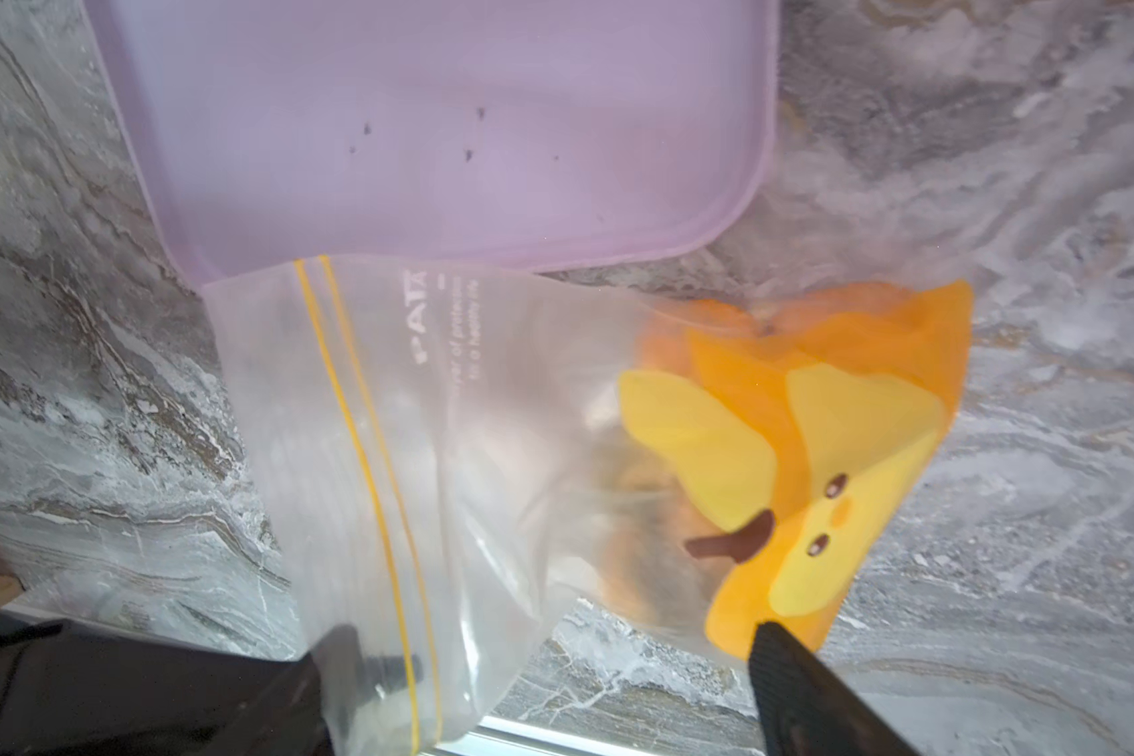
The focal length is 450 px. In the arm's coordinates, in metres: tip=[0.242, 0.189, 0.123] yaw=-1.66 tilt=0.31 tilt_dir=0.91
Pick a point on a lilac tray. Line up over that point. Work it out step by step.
Lilac tray: at (537, 135)
Where the gripper would land: (619, 438)
Error right in the image ≈ -0.035 m
Error up in the image ≈ 0.113 m
Image right, in the arm's axes = (cos(yaw), sin(yaw)) = (cos(-1.66), sin(-1.66)) = (-0.089, -0.996)
Image up, in the arm's axes = (-sin(yaw), cos(yaw)) = (0.996, -0.089)
Move = error right × image right + error up × image up = -0.035 × (-0.089, -0.996) + 0.113 × (0.996, -0.089) = (0.116, 0.025) m
Goal = tip + move = (0.242, 0.189) + (0.116, 0.025) = (0.358, 0.214) m
Distance to move = √(0.116² + 0.025²) = 0.119 m
Lined up already (within 0.02 m)? 0.119 ≥ 0.02, so no
